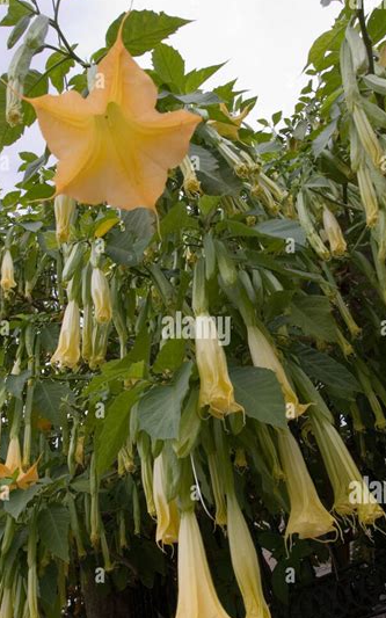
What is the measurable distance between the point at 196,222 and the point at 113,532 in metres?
1.45

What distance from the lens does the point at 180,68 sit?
4.67 ft

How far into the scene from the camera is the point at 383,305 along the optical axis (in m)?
1.61

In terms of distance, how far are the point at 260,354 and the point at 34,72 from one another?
27.4 inches

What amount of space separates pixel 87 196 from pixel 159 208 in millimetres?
244

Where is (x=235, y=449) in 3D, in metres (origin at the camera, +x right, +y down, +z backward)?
(0.07, 0.22, -1.05)

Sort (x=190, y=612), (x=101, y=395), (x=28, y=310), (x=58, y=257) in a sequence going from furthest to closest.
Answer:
(x=28, y=310), (x=58, y=257), (x=101, y=395), (x=190, y=612)

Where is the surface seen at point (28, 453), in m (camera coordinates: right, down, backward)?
(-0.45, 0.39, -1.82)

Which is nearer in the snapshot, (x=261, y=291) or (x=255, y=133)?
(x=261, y=291)

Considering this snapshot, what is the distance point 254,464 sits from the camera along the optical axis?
1.06m

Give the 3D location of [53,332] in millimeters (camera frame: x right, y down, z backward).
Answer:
(-435, 73, -2125)

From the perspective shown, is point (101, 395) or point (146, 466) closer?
point (146, 466)

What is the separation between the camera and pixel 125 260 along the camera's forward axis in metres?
1.28

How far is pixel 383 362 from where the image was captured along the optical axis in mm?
1681

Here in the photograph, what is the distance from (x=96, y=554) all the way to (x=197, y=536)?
1.40 meters

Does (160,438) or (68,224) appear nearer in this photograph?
(160,438)

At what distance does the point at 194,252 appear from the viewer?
129cm

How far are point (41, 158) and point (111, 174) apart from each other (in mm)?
333

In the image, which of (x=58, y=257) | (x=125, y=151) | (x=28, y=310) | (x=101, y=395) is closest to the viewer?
(x=125, y=151)

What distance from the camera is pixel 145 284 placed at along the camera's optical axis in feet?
4.79

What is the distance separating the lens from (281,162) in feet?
5.75

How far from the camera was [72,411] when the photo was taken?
1.91 metres

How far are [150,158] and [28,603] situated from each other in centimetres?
123
